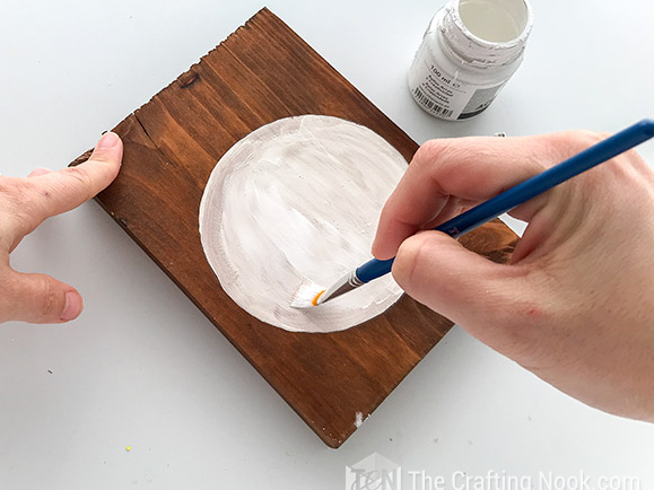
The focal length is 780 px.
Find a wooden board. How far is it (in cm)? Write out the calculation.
Position in the image: (183, 175)
Opposite edges: (190, 70), (369, 412)
Apparent size = sqrt((369 - 190)^2 + (412 - 70)^2) = 386 px
Actual size: about 20.9 cm
Distance = focal length * actual size / apparent size = 780 * 20.9 / 386 = 42.2 cm
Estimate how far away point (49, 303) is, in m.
0.392
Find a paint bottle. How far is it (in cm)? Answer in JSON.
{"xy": [470, 50], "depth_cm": 39.0}
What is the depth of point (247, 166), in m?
0.432
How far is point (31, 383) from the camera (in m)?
0.423
